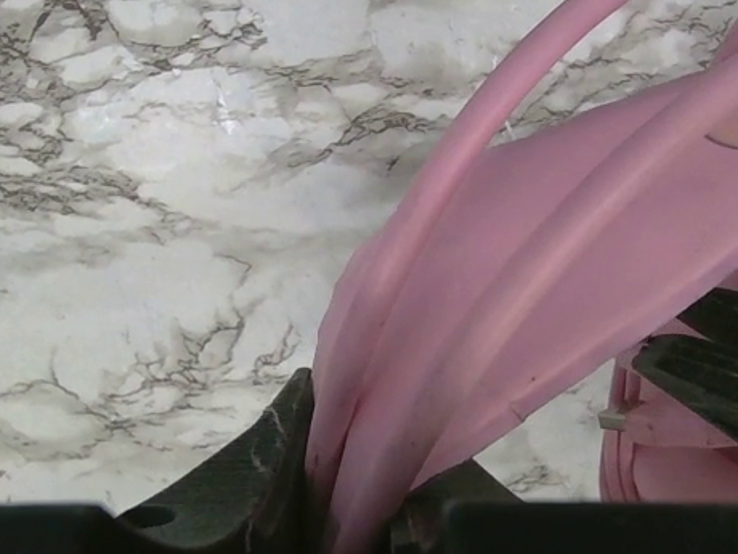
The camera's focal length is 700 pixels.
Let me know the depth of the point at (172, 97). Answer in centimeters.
About 32 centimeters from the camera.

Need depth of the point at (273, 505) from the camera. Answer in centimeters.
Around 8 centimeters.

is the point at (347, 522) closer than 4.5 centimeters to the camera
no

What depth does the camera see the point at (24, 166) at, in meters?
Its depth is about 0.32 meters.

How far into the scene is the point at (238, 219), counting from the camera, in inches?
13 inches or so.

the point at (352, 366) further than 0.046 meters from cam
yes

